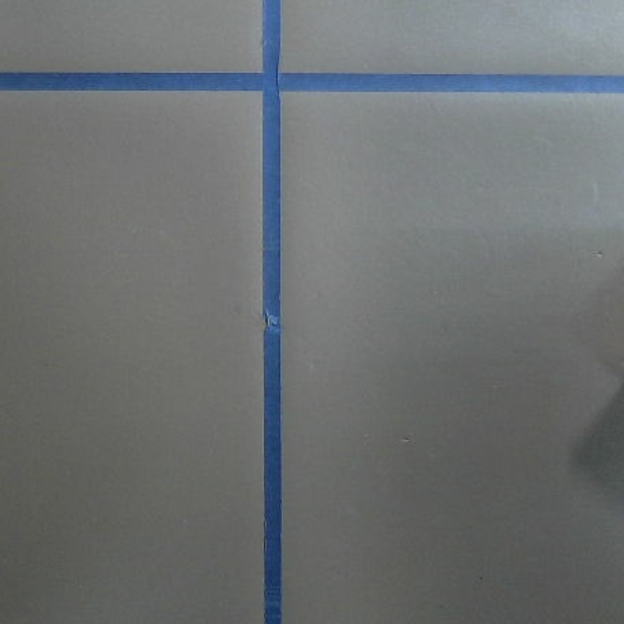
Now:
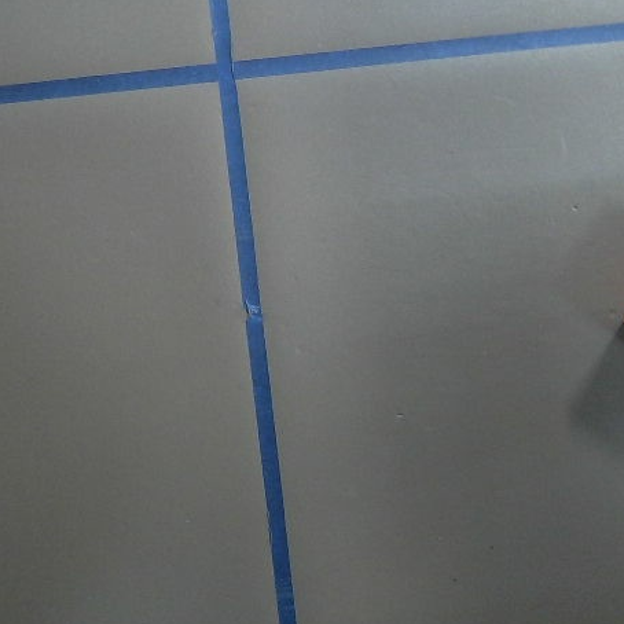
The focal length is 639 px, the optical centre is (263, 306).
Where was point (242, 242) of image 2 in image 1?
[269, 253]
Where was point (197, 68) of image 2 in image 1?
[242, 75]
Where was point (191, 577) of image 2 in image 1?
[183, 577]
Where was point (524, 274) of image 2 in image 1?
[542, 313]
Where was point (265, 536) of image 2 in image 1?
[260, 544]
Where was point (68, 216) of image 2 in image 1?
[99, 209]
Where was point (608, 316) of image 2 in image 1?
[620, 364]
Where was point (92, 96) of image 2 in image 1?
[136, 93]
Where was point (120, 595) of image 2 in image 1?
[111, 587]
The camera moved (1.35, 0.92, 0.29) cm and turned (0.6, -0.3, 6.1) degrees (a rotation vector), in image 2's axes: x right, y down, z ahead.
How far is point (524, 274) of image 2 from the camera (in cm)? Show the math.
Same point in image 1: (542, 313)
Lens distortion: small
Corrected for the turn = (542, 313) rotated by (-0.6, 0.3, -6.1) degrees = (545, 290)
Shift in x = 545 − 524 = 21 px
Pixels from centre = 545 − 263 = 282 px
Depth = (focal length × move right − pixels from centre × move ahead) / shift = (639 × 1.35 − 282 × 0.29) / 21 = (862.65 − 81.78) / 21 = 780.87 / 21 = 37.2 cm
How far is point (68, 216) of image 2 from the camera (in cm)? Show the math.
Same point in image 1: (99, 209)
Lens distortion: small
Corrected for the turn = (99, 209) rotated by (-0.6, 0.3, -6.1) degrees = (94, 234)
Shift in x = 94 − 68 = 26 px
Pixels from centre = 94 − 263 = -169 px
Depth = (focal length × move right − pixels from centre × move ahead) / shift = (639 × 1.35 − (-169) × 0.29) / 26 = (862.65 − (-49.01)) / 26 = 911.66 / 26 = 35.1 cm
